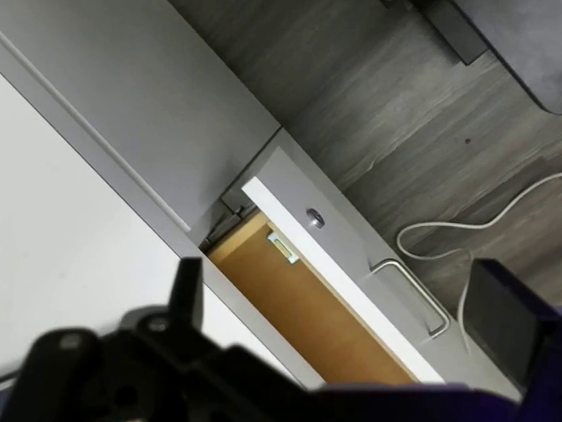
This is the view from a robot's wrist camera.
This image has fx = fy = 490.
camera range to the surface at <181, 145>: 0.577 metres
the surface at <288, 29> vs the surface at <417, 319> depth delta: 0.591 metres
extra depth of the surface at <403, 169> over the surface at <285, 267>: 0.742 metres
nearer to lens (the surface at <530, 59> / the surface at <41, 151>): The surface at <41, 151>
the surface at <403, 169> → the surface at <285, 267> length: 0.817 metres
